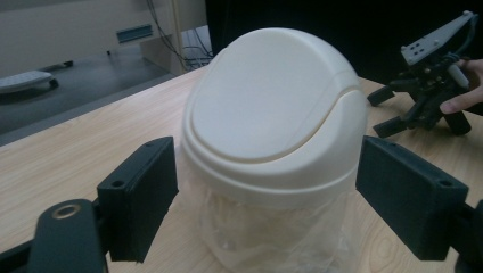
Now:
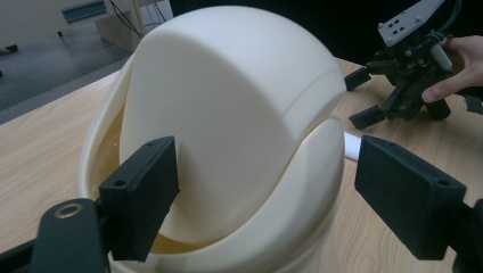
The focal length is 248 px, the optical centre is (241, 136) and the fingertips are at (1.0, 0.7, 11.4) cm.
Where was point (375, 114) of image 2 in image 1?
[396, 123]
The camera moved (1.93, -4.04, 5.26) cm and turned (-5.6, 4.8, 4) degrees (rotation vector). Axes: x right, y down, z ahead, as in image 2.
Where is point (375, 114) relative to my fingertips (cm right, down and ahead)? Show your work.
In image 1: (396, 123)
Lens distortion: small
Corrected for the turn = (396, 123) rotated by (5.6, -4.8, -4) degrees = (368, 90)
Shift in y = 90 − 114 = -24 px
Pixels from centre = 90 − 136 = -46 px
Depth = (focal length × move down − pixels from centre × move ahead) / shift = (248 × (-4.04) − (-46) × 5.26) / (-24) = (-1001.92 − (-241.96)) / (-24) = -759.96 / (-24) = 31.7 cm
Right of the camera ≈ 17.3 cm
Down from the camera ≈ -2.9 cm
Offset = (right, down, depth) − fingertips = (17.3, -2.9, 31.7) − (1.0, 0.7, 11.4) = (16.3, -3.6, 20.3) cm
Is that point where the fingertips would close? no
